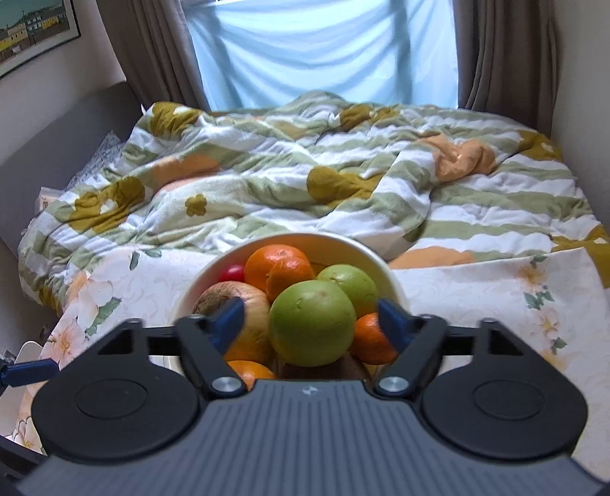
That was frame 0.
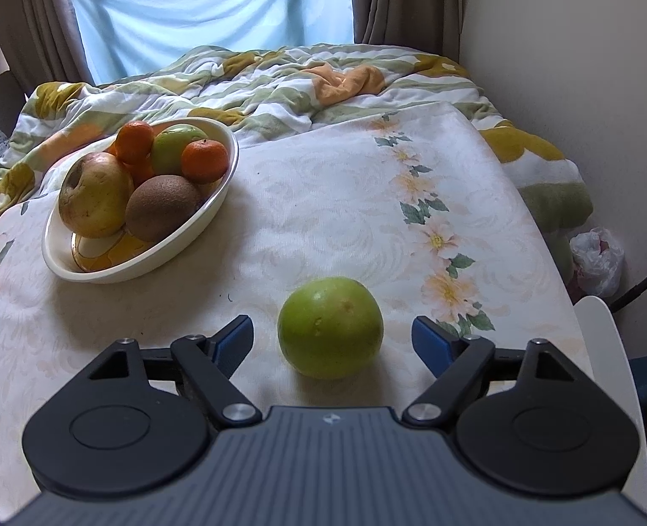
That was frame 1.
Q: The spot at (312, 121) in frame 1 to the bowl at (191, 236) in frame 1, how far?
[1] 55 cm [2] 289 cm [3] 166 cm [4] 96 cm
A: [1] 55 cm
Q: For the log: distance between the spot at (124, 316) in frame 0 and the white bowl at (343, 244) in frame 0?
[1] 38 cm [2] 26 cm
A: [2] 26 cm
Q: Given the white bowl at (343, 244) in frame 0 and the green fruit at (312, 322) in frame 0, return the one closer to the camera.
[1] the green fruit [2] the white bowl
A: [1] the green fruit
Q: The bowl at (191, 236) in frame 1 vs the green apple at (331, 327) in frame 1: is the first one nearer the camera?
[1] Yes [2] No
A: [2] No
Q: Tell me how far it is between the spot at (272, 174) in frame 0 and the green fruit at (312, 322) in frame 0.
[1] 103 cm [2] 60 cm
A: [2] 60 cm
